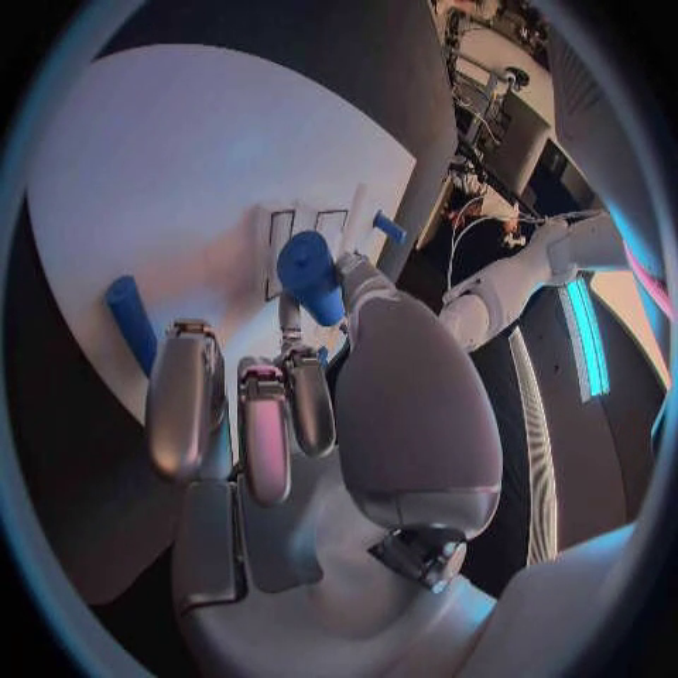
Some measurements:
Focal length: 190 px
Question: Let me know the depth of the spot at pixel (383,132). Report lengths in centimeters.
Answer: Close to 14.8 cm.

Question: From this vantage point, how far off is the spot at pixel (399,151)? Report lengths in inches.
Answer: 7.6 in.

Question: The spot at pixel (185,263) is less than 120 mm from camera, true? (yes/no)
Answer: Yes

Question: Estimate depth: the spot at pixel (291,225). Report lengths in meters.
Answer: About 0.114 m.

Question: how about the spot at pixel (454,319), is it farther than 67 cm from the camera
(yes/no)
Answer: No

